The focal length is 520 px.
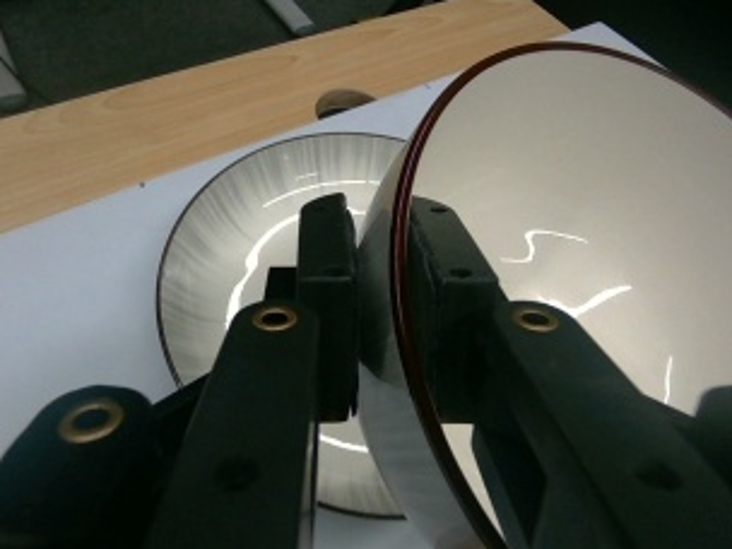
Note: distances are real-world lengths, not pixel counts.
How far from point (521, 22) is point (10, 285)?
0.437m

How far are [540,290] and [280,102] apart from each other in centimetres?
25.6

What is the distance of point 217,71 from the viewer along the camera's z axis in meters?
0.354

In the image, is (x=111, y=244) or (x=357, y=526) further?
(x=111, y=244)

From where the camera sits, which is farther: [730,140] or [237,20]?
[237,20]

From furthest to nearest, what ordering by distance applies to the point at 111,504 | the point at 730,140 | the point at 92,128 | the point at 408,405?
the point at 92,128
the point at 730,140
the point at 408,405
the point at 111,504

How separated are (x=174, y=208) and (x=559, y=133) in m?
0.200

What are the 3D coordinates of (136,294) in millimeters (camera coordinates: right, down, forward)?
(-104, 9, 231)

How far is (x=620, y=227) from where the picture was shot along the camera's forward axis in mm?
133

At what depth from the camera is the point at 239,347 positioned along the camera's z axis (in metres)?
0.065

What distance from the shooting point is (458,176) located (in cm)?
12.2

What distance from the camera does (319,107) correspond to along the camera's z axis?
1.151ft

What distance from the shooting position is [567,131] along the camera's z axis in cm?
11.9

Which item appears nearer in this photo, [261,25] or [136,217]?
[136,217]

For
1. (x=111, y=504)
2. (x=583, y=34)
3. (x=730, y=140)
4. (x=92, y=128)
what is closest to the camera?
(x=111, y=504)

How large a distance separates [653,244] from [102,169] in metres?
0.276

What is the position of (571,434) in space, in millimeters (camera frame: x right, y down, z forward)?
(20, 15, 52)

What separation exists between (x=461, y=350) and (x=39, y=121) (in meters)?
0.322

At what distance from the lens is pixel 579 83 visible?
0.365 ft

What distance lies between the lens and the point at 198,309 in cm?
21.5

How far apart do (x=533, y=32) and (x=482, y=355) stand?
1.503 ft

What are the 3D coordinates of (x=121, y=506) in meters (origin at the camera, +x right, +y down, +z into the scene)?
(-0.023, 0.022, 0.049)

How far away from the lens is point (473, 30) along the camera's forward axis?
438 mm
